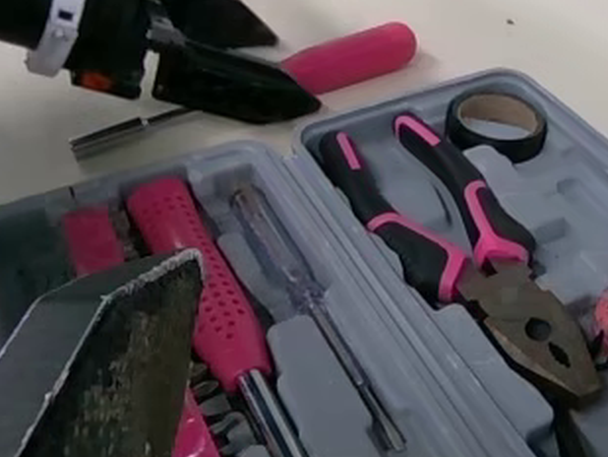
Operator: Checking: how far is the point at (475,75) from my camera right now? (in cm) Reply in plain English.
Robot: From the viewpoint of this photo, the point at (475,75) is 34.5 centimeters away.
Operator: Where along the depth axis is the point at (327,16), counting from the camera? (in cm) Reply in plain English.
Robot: The depth of the point at (327,16) is 43.2 centimeters.
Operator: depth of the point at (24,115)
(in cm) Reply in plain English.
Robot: The point at (24,115) appears at a camera distance of 37.2 centimeters.
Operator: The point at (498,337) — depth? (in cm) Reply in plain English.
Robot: The distance from the camera to the point at (498,337) is 24.0 centimeters.
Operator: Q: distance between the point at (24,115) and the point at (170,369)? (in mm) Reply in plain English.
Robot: The distance from the point at (24,115) to the point at (170,369) is 310 millimeters.
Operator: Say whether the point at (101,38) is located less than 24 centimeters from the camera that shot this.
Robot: no
